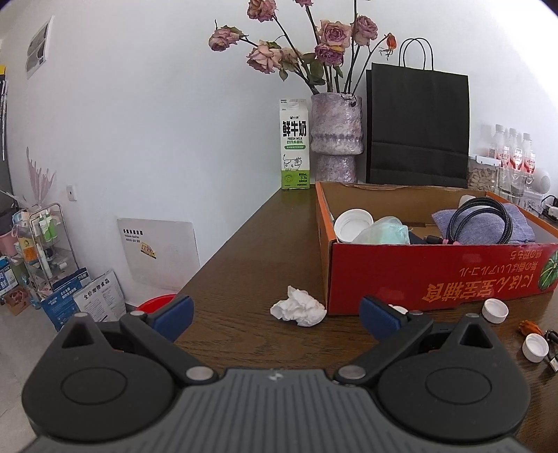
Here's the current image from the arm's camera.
Can you tell me whether the white lid at (351, 222) or the black paper bag is closer to the camera?

It's the white lid.

Give your best guess for how wide the milk carton is. Answer in cm.

It's about 6.9 cm across.

In terms of depth, which comes first from the camera: the red cardboard box at (413, 277) or the milk carton?

The red cardboard box is closer to the camera.

